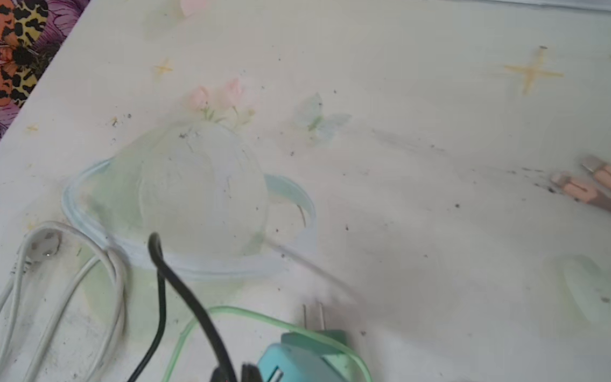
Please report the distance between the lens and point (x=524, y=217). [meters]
Around 0.254 meters.
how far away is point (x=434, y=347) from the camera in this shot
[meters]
Around 0.239 meters.
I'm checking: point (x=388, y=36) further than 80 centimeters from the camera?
No.
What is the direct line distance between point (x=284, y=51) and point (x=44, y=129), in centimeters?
Around 31.1 centimeters.
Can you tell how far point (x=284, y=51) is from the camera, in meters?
Around 0.343 meters.
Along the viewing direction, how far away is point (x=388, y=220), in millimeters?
Around 270 millimeters.
